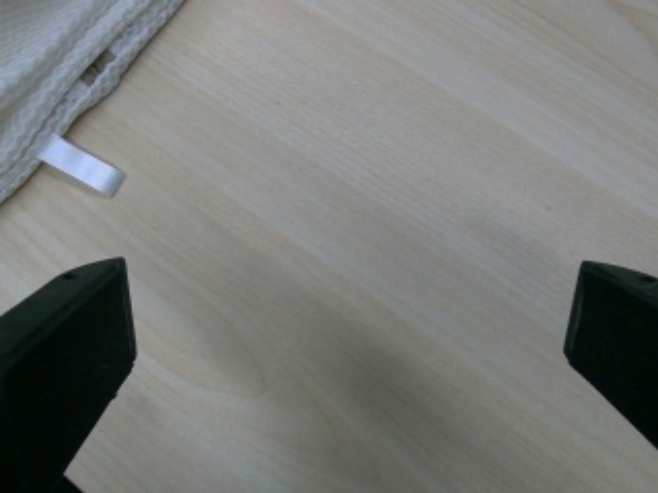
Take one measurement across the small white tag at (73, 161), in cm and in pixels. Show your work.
Actual size ≈ 3.2 cm
Edges: (46, 146), (117, 187)
Size in pixels = √((117 − 46)² + (187 − 146)²) = 82 px
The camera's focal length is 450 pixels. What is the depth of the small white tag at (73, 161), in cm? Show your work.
Distance from the camera = focal length × actual size / size in pixels = 450 × 3.2 / 82 = 17.6 cm
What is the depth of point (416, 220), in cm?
16.1
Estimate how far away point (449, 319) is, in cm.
15.3
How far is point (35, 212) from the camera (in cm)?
16.9
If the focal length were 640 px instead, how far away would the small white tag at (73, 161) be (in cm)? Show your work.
Distance from the camera = focal length × actual size / size in pixels = 640 × 3.2 / 82 = 25.0 cm
